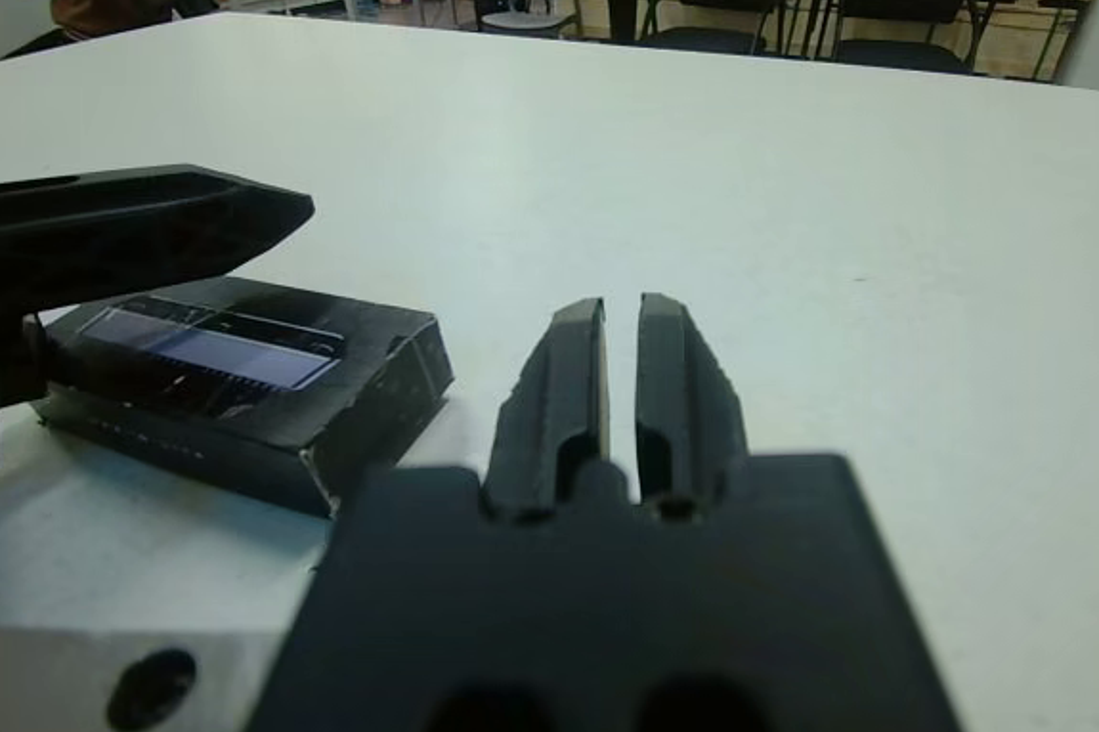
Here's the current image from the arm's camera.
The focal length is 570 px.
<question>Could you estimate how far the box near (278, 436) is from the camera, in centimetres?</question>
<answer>Approximately 13 centimetres.</answer>
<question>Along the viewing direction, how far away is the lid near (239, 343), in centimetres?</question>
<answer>Approximately 16 centimetres.</answer>
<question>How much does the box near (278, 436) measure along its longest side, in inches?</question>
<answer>Approximately 4 inches.</answer>
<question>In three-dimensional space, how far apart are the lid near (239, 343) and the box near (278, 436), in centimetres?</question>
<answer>Approximately 4 centimetres.</answer>
